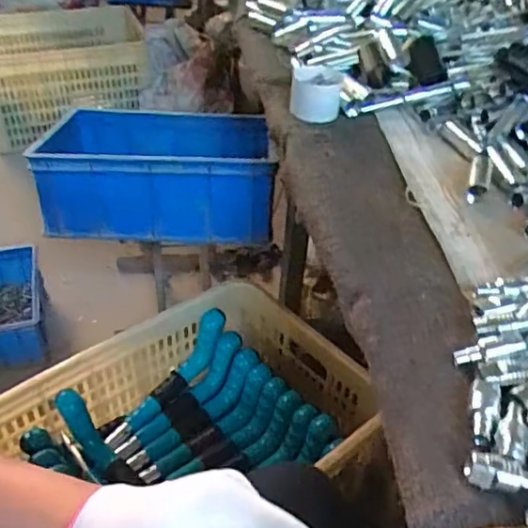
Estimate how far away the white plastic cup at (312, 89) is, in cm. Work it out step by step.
Opposite edges: (316, 65), (316, 124)
Physical size ≈ 7.6 cm
Apparent size = 124 - 65 = 59 px
Focal length ≈ 580 px
Distance from the camera = focal length · physical size / apparent size = 580 · 7.6 / 59 = 74.7 cm
